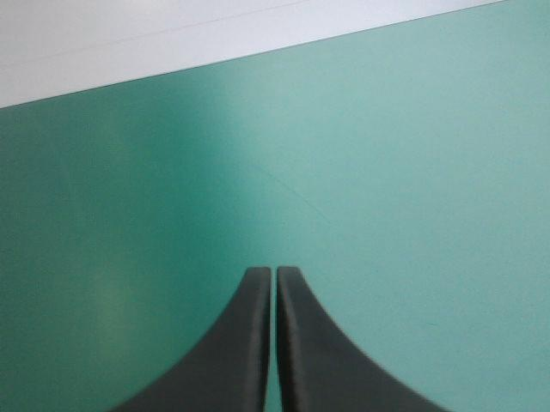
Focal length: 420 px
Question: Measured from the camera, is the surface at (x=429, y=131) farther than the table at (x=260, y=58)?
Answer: No.

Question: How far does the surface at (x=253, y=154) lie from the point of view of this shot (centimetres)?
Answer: About 49 centimetres.

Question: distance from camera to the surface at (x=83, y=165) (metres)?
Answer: About 0.52 metres.

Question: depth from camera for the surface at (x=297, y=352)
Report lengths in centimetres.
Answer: About 8 centimetres.

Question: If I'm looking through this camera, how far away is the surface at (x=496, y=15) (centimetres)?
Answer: About 61 centimetres.

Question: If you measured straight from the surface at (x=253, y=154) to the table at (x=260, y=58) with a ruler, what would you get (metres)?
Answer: About 0.20 metres.

